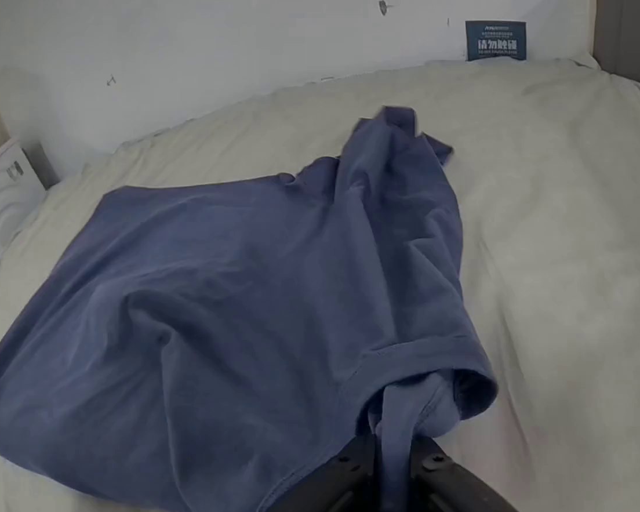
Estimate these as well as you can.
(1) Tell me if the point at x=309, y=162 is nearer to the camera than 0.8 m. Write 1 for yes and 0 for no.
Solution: 1
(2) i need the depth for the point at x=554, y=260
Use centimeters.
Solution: 19.1 cm
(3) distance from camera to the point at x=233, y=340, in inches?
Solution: 8.4 in
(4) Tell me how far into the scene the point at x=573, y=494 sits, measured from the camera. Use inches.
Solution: 3.7 in
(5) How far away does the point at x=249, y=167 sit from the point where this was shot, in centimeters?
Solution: 44.4 cm
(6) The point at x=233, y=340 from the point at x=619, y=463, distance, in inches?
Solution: 9.5 in
